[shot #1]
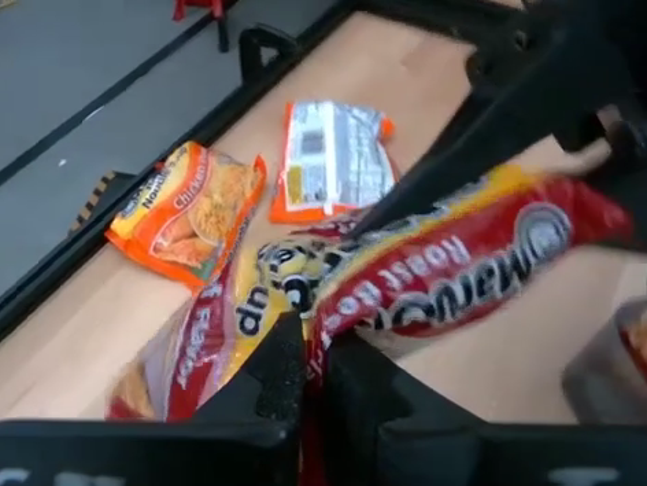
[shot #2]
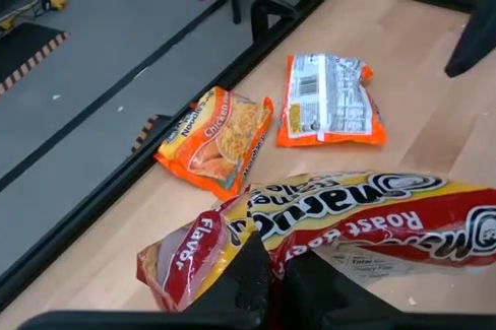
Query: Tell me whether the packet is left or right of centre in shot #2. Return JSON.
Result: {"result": "right"}
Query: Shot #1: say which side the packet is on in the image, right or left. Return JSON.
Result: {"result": "left"}
